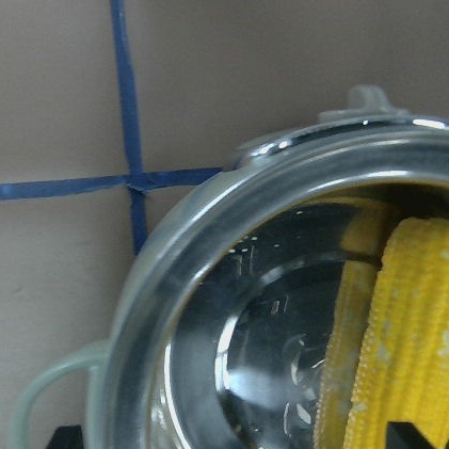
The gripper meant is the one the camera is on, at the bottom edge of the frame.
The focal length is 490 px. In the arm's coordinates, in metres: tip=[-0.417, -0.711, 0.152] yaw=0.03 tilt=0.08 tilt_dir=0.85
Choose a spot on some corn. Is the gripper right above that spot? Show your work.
Corn: at (436, 282)
Where the gripper would land: (205, 350)
Error right in the picture ≈ 0.099 m
Error up in the picture ≈ 0.041 m
Picture right, in the arm's axes = (cos(yaw), sin(yaw)) = (cos(0.03), sin(0.03)) = (1.000, 0.030)
Picture up, in the arm's axes = (-sin(yaw), cos(yaw)) = (-0.030, 1.000)
Move = error right * picture right + error up * picture up = 0.099 * (1.000, 0.030) + 0.041 * (-0.030, 1.000) = (0.098, 0.044) m
New position = tip + move = (-0.417, -0.711) + (0.098, 0.044) = (-0.319, -0.667) m
Distance to move = sqrt(0.098^2 + 0.044^2) = 0.107 m
Lined up (within 0.02 m)? 0.107 >= 0.02, so no
